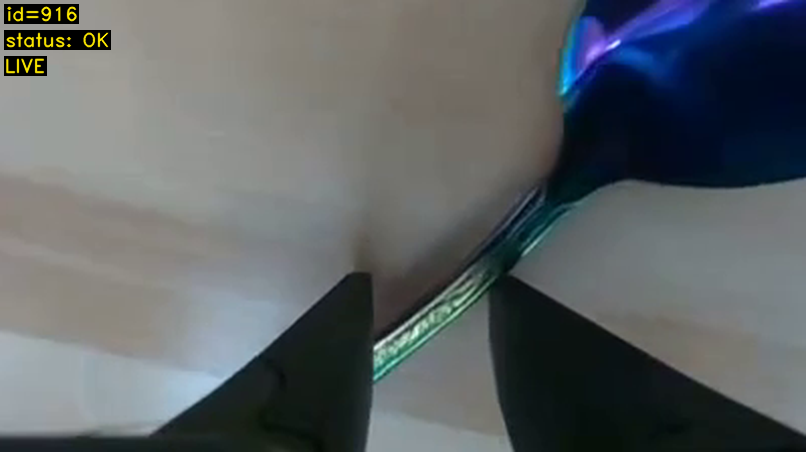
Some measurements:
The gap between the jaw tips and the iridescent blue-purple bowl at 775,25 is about 6 centimetres.
